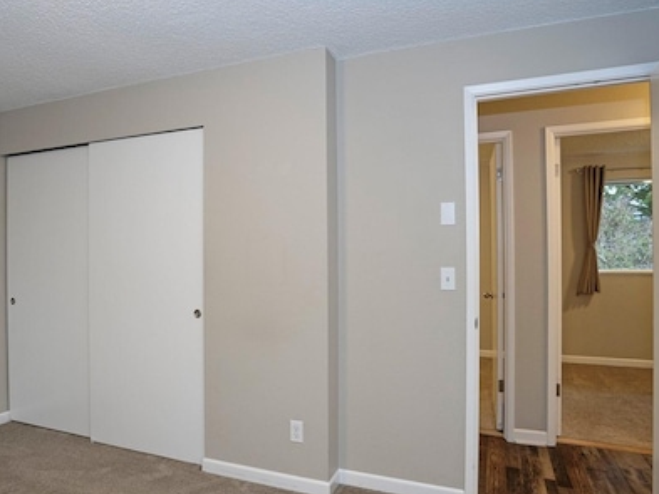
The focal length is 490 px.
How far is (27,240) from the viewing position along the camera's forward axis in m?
3.44

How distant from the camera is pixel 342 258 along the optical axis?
2.79 meters

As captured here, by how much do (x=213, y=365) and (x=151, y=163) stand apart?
1.34 meters

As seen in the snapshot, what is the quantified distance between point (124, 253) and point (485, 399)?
3447 mm

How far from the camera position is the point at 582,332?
6.49 meters

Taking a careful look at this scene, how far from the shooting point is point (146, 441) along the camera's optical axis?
9.92ft

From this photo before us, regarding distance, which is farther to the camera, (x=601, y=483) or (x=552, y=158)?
(x=552, y=158)

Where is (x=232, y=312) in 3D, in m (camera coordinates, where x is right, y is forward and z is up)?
(-0.58, 2.79, -0.38)

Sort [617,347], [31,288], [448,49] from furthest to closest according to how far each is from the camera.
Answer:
[617,347] > [31,288] > [448,49]

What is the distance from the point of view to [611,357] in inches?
254

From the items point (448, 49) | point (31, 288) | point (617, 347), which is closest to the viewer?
point (448, 49)

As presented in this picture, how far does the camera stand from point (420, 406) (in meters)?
2.67

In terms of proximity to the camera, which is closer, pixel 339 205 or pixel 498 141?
pixel 339 205

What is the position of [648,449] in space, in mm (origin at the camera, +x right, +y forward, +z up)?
(2074, 3617, -1358)

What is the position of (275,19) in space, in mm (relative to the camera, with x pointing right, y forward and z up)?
(-264, 2302, 1061)

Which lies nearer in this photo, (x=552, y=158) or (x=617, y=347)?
(x=552, y=158)

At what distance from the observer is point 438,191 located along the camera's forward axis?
8.74 feet

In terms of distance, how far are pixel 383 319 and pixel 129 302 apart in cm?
164

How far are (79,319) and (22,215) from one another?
0.96 m

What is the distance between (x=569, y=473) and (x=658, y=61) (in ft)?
7.47

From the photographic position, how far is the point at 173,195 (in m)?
2.97

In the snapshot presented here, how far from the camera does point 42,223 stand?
11.2ft

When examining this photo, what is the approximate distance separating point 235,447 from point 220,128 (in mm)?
1874
